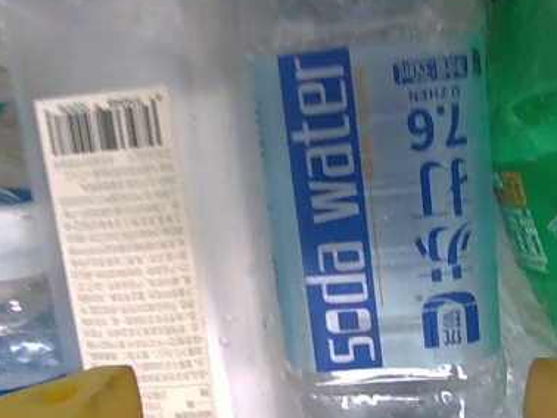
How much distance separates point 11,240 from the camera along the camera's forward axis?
0.166 m

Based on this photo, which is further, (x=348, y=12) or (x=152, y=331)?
(x=152, y=331)

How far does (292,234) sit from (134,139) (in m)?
0.042

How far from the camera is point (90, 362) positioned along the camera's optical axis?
14.8 centimetres

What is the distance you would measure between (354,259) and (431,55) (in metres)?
0.048

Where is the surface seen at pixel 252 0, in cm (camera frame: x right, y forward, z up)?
(-0.6, 12.8, 4.7)

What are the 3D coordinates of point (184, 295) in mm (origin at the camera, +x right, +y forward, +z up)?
(-22, 140, -20)

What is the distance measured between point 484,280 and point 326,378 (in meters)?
0.045

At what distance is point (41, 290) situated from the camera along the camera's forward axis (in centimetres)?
17.2

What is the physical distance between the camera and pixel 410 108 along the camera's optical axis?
122mm

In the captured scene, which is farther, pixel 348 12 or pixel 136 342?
pixel 136 342

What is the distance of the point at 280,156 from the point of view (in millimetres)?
131

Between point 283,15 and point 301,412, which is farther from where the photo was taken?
point 301,412

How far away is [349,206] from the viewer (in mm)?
128

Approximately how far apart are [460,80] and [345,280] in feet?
0.170

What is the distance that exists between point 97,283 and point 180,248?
2.3 centimetres

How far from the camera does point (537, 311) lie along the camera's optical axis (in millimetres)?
183

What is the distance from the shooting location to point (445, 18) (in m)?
0.119

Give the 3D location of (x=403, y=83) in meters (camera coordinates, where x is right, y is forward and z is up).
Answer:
(0.027, 0.121, 0.027)

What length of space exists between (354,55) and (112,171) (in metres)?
0.061

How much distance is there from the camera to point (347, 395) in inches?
5.55
